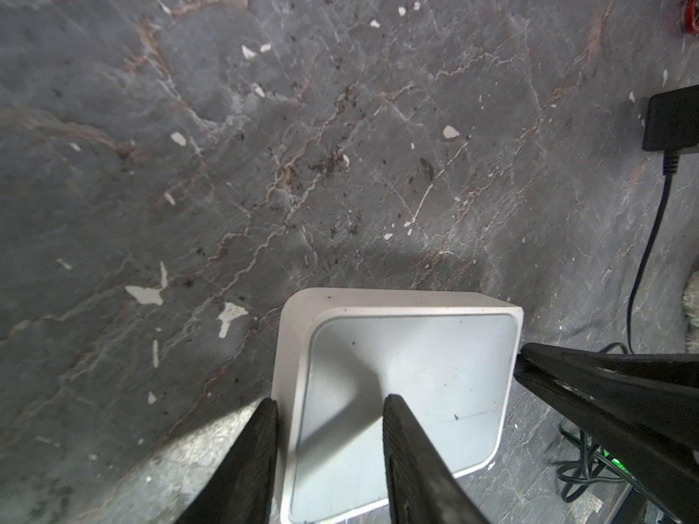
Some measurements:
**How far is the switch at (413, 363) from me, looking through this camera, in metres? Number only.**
0.105

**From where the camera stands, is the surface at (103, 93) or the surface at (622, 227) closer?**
surface at (103, 93)

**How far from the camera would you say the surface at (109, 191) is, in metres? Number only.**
0.073

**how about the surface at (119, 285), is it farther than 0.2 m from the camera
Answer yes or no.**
no

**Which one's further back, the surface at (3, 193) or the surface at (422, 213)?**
surface at (422, 213)

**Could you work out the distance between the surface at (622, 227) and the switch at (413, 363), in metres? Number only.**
0.211

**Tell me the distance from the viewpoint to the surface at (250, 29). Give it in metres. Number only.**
0.082

